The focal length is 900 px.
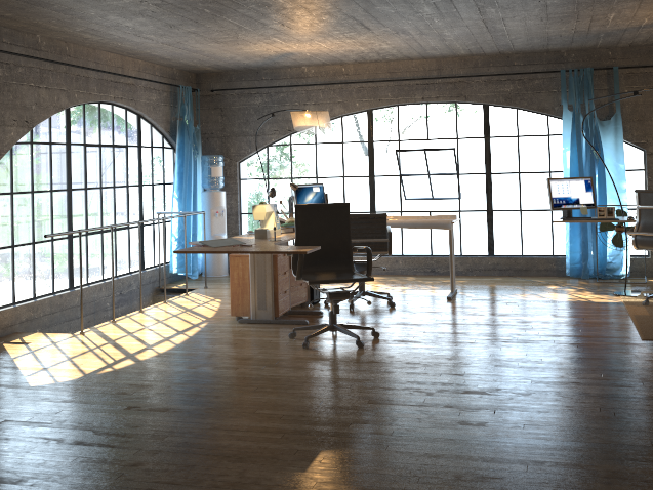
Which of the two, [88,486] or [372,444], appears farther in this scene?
[372,444]

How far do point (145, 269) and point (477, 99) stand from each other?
4.22m

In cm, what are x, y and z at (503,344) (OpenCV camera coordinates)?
(125, 69, 661)

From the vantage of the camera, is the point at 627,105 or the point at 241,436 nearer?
the point at 241,436

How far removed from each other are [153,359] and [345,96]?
532 cm

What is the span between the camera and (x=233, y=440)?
4441 millimetres

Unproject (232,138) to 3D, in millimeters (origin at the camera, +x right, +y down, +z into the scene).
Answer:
(-1171, -1316, 11143)

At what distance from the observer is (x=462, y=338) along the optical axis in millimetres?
6864

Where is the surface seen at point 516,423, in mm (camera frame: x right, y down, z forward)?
(929, 870, 4666)

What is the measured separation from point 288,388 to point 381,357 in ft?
3.32

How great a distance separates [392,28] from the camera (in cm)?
797

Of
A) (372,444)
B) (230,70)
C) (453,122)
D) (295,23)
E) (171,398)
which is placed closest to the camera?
(372,444)

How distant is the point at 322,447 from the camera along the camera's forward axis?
4320 mm

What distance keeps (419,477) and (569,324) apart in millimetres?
3798

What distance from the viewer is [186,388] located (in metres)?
5.48

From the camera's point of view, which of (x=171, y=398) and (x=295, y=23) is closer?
(x=171, y=398)

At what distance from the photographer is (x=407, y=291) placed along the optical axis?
9.40 m

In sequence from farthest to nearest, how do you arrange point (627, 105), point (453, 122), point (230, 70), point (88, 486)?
point (453, 122) → point (230, 70) → point (627, 105) → point (88, 486)

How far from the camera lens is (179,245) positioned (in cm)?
1032

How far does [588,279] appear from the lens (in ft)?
33.1

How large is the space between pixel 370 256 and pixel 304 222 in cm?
58

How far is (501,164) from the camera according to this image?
72.2ft

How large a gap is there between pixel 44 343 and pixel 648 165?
21.8 feet
